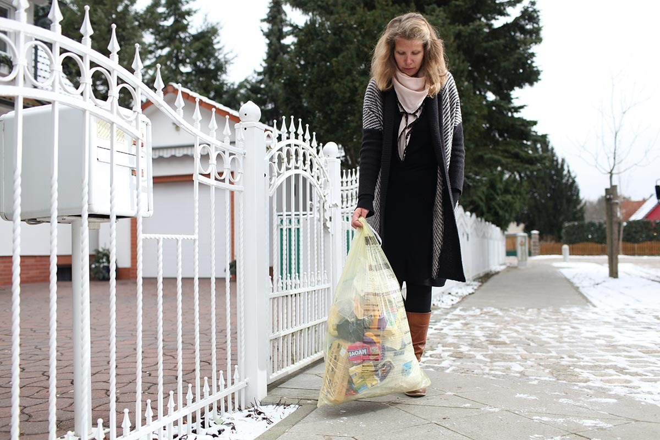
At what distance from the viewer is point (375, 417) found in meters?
2.32

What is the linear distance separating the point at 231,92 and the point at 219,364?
17.3 metres

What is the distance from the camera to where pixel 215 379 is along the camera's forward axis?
7.72 feet

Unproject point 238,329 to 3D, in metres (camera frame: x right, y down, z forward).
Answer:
(-0.44, 0.53, 2.60)

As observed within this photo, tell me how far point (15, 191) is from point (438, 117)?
1868 mm

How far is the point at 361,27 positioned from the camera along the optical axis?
9898 millimetres

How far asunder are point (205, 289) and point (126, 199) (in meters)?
7.88

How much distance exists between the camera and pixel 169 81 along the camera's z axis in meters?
18.9

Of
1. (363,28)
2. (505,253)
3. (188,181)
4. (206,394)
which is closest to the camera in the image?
(206,394)

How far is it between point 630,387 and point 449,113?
174 centimetres

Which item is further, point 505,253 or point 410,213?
point 505,253

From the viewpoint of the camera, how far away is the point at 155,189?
12.5 m

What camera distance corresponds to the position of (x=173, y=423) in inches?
88.0

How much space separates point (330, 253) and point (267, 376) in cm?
122

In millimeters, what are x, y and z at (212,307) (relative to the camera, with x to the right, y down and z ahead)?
(-525, 390, 2395)

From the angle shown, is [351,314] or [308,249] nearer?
[351,314]

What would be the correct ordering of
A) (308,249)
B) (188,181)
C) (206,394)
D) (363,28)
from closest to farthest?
(206,394)
(308,249)
(363,28)
(188,181)

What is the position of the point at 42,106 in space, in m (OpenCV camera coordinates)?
(-0.92, -0.36, 1.72)

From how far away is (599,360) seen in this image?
360cm

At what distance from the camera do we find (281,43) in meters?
19.9

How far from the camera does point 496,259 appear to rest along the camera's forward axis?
19.8 metres

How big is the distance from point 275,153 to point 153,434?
1553 mm
